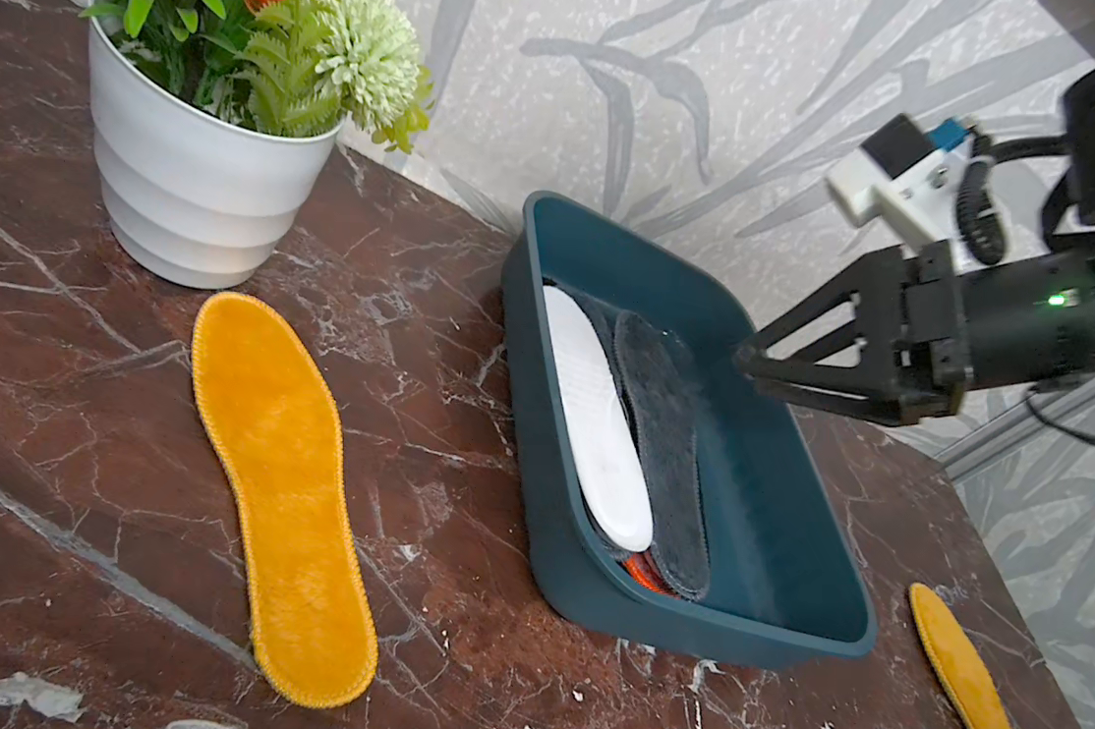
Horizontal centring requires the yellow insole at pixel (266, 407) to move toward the right.
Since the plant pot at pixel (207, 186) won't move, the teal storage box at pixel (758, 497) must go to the left in the image to meet it.
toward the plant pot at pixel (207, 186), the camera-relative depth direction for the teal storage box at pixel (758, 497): closer
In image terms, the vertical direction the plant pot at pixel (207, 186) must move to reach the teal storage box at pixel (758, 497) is down.
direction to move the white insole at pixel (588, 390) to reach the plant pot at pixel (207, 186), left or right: left
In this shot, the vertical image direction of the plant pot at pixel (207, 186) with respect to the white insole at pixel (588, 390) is up.
